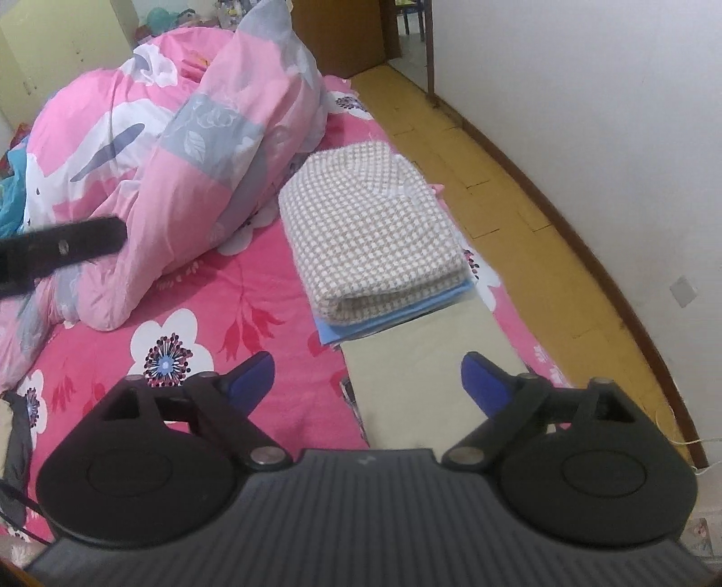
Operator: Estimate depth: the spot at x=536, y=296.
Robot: 43.9 inches.
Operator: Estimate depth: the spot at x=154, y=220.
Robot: 20.4 inches.
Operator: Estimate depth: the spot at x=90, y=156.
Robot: 21.5 inches.
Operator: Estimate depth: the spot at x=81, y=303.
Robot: 25.7 inches.
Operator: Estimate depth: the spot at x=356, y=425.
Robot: 19.3 inches.
